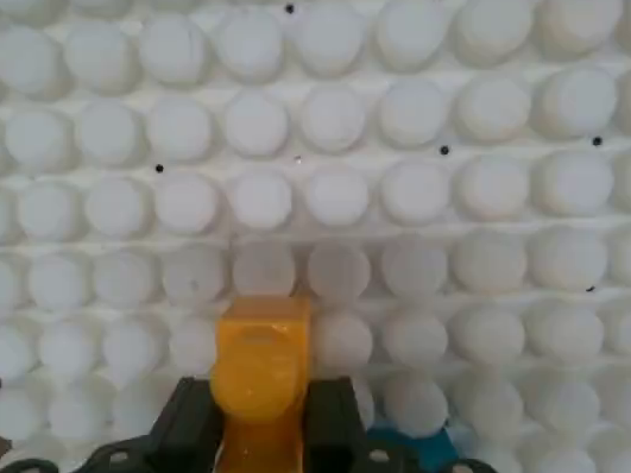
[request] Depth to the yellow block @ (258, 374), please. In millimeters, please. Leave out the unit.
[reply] 122
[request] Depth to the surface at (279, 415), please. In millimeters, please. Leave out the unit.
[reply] 124
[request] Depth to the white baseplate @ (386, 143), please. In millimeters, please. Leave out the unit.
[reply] 196
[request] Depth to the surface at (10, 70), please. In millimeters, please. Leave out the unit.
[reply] 187
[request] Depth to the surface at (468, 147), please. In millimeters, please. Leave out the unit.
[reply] 197
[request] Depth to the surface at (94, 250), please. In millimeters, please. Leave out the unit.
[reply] 209
